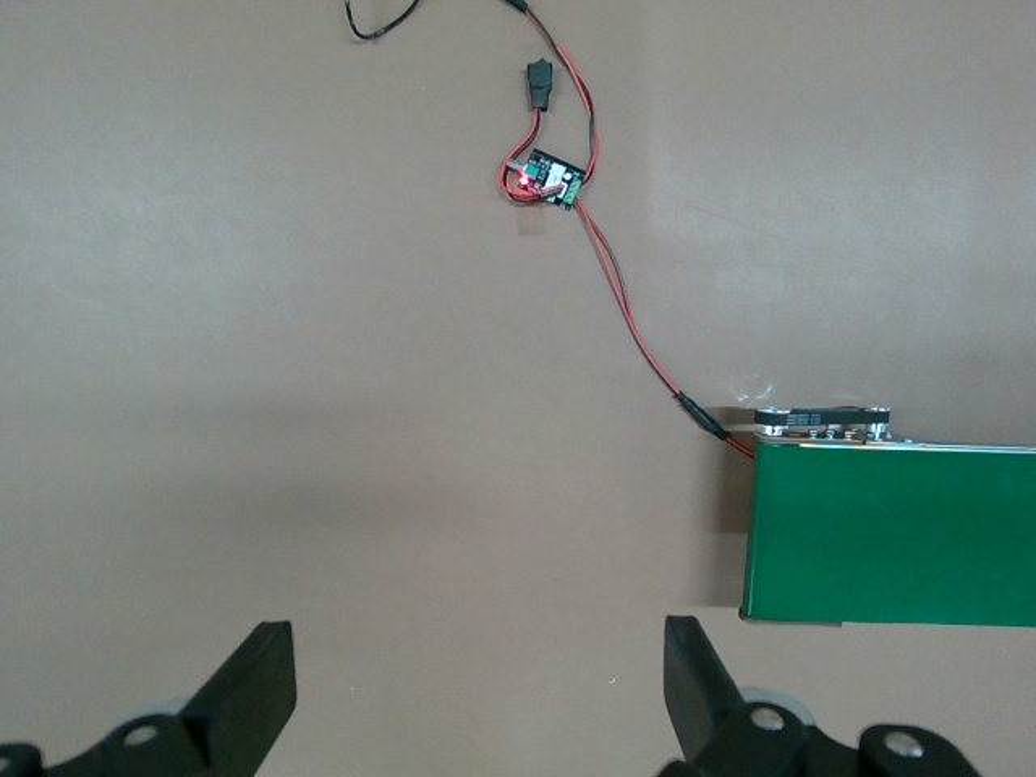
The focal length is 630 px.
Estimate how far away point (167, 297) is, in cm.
55.2
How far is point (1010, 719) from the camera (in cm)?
60.3
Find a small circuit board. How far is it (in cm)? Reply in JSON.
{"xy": [547, 174], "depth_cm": 52.5}
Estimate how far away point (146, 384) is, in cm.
56.3
